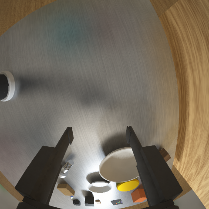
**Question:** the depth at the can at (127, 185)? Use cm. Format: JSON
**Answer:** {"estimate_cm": 26.9}

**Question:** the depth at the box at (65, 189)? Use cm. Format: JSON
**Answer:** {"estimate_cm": 28.0}

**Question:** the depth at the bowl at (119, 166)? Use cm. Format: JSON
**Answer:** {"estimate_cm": 27.9}

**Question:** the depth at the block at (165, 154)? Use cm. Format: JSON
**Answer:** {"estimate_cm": 25.3}

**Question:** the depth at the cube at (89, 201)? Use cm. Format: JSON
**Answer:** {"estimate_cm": 30.3}

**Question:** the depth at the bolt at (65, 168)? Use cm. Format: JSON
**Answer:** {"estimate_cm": 24.3}

